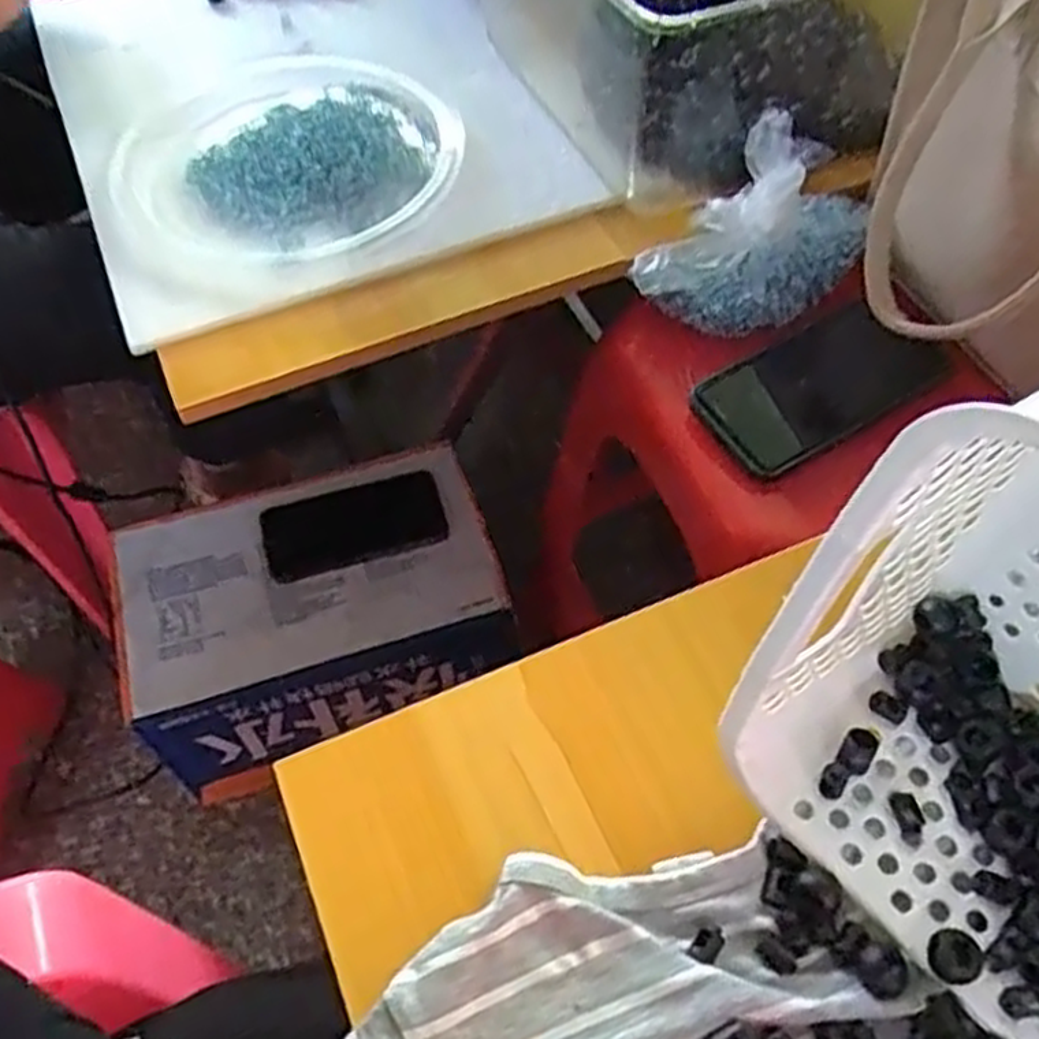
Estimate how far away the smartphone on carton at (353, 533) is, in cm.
88.2
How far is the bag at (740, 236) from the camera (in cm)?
60.0
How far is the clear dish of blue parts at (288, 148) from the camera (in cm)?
65.2
